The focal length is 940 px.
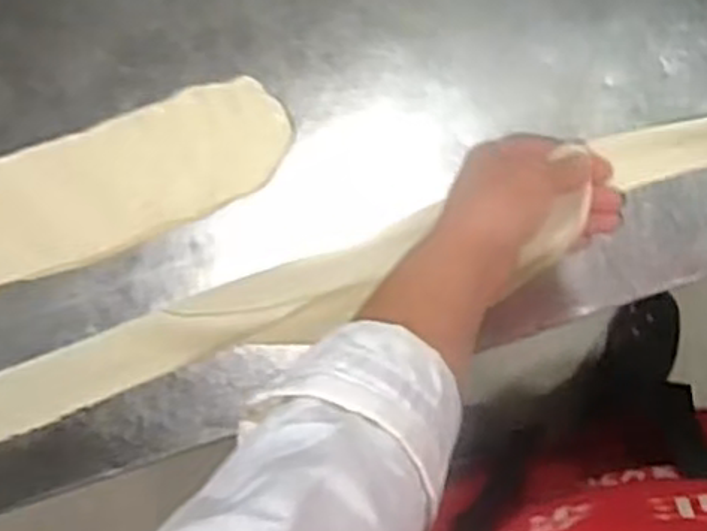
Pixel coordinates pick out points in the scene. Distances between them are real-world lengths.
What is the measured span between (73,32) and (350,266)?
24.6cm

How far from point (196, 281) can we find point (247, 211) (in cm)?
6.0

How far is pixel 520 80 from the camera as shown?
23.51 inches

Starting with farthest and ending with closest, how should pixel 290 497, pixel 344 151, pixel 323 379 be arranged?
pixel 344 151 → pixel 323 379 → pixel 290 497

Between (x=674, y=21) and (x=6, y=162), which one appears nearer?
(x=674, y=21)

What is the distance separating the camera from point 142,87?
26.08 inches

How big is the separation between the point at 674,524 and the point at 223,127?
0.395 m

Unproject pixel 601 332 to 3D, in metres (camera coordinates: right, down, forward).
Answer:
(0.365, 0.101, 1.355)

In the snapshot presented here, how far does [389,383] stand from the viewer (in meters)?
0.441

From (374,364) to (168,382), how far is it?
0.275 metres

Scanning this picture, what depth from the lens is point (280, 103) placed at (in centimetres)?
64.3

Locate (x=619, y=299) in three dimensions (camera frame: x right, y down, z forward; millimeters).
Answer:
(173, 23, 594)

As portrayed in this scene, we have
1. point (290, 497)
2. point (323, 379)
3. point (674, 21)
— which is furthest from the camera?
point (674, 21)

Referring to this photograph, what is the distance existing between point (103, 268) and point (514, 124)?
294 millimetres

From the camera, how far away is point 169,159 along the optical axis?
25.86 inches

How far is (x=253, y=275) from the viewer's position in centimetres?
66.3

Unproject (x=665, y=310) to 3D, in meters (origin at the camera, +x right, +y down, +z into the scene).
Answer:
(0.455, 0.067, 1.325)

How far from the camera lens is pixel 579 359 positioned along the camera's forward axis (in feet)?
4.480

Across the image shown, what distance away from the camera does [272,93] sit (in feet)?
2.107

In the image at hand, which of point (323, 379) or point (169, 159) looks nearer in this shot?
point (323, 379)

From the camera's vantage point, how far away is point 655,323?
52.07 inches

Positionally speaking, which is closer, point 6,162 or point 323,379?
point 323,379

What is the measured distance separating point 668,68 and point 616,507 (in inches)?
11.42
